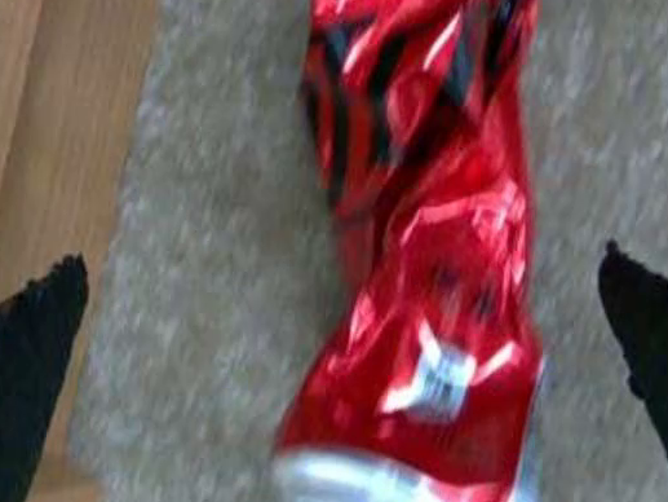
Q: Range to the crushed red can at column 417, row 205?
Options: 0.094 metres | 0.064 metres | 0.136 metres
A: 0.136 metres
Q: the depth at pixel column 295, row 322?
Options: 0.179 metres | 0.123 metres
A: 0.179 metres
Q: What is the depth value of pixel column 646, row 176?
Options: 0.162 metres | 0.112 metres
A: 0.162 metres
Q: Work out which of pixel column 480, row 342 and pixel column 553, row 418 is closer to the camera.
Options: pixel column 553, row 418 | pixel column 480, row 342
A: pixel column 480, row 342
Q: Say the depth of pixel column 632, row 80.
Options: 0.759 metres | 0.457 metres | 0.275 metres | 0.166 metres
A: 0.166 metres
Q: What distance is pixel column 470, row 192 from the camera at?
Options: 0.230 metres | 0.135 metres | 0.667 metres | 0.392 metres
A: 0.135 metres
